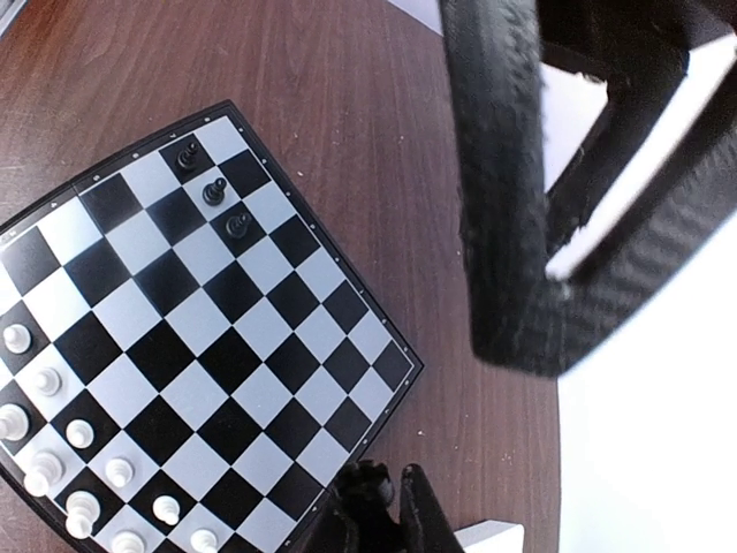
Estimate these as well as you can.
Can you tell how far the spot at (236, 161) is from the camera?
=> 267 millimetres
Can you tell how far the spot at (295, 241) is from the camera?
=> 283 millimetres
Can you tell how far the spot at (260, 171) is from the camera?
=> 279 millimetres
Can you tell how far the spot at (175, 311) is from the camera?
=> 216 millimetres
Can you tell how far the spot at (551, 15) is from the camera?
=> 70 millimetres
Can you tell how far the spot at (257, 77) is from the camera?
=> 315 millimetres
